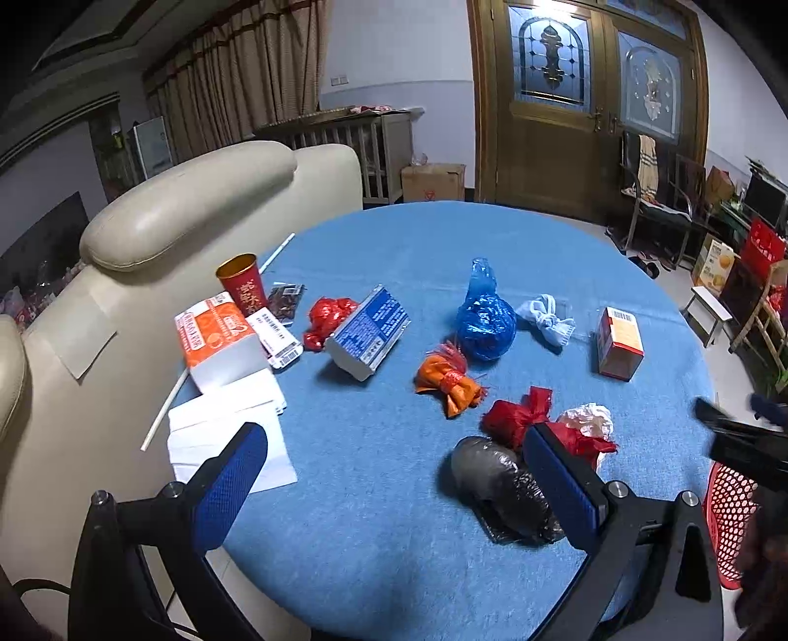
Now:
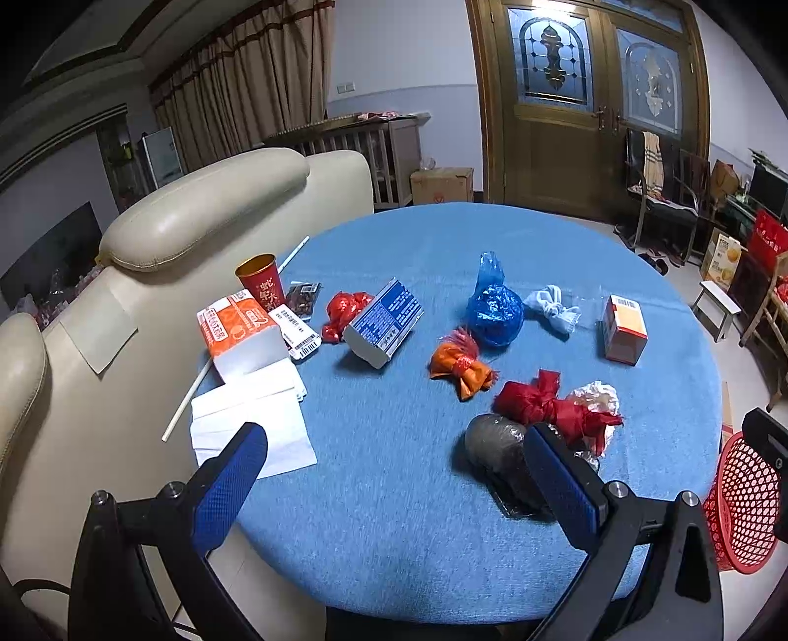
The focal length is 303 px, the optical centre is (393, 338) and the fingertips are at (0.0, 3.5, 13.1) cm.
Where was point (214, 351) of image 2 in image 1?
[190, 360]
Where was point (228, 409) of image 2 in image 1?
[205, 423]
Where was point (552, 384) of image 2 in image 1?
[544, 403]
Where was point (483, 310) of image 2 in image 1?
[474, 322]
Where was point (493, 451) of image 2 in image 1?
[481, 478]
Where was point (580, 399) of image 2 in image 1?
[573, 421]
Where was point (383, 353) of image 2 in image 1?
[367, 367]
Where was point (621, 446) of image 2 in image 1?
[612, 468]
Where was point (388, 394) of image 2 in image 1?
[372, 409]
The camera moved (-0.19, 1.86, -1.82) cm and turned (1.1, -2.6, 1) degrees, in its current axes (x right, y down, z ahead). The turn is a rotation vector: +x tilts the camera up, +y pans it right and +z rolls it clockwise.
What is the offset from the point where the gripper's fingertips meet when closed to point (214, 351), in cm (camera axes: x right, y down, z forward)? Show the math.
Same point in image 1: (190, 360)
Lens distortion: too large to triangulate
Depth by eye ≈ 29.0 cm
Right of the camera ≈ -19.6 cm
Down from the camera ≈ 1.4 cm
Offset = (right, down, depth) - fingertips = (-19.6, 1.4, 29.0) - (0.0, 3.5, 13.1) = (-19.6, -2.1, 15.9) cm
Is that point where the fingertips would close? no
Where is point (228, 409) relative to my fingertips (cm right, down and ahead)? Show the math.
Same point in image 1: (205, 423)
Lens distortion: too large to triangulate
Depth by eye ≈ 27.8 cm
Right of the camera ≈ -17.3 cm
Down from the camera ≈ 7.5 cm
Offset = (right, down, depth) - fingertips = (-17.3, 7.5, 27.8) - (0.0, 3.5, 13.1) = (-17.3, 4.0, 14.7) cm
Is that point where the fingertips would close? no
